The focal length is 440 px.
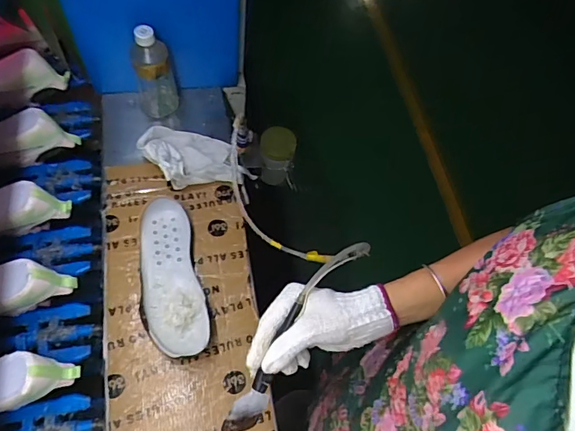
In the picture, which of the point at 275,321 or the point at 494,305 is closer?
the point at 494,305

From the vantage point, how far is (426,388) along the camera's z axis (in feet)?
1.107

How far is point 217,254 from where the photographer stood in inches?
28.80

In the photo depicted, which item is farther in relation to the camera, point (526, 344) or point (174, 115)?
point (174, 115)

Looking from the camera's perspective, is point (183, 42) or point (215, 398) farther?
point (183, 42)

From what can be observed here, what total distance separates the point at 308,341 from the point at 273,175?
549 millimetres

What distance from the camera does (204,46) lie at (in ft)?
2.873

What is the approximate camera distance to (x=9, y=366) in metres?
0.575

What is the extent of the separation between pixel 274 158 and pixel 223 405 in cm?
45.9

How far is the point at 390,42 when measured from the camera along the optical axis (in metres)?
0.695

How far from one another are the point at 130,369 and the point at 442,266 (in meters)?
0.464

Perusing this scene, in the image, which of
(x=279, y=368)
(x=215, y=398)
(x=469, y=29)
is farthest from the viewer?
(x=469, y=29)

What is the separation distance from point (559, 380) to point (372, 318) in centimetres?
23.3

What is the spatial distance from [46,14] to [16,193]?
299mm

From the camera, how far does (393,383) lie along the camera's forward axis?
1.461 feet

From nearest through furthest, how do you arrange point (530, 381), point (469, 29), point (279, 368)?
point (530, 381)
point (279, 368)
point (469, 29)

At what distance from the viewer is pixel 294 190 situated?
97.9 centimetres

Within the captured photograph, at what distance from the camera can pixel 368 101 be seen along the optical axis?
2.725ft

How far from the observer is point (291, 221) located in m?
1.029

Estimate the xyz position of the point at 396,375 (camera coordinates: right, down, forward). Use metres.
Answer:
(0.111, 0.162, 0.448)

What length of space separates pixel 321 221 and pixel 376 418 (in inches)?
24.91

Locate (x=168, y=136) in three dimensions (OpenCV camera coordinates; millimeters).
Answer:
(-216, -144, 798)

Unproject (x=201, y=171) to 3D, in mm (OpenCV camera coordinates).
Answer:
(-150, -77, 772)
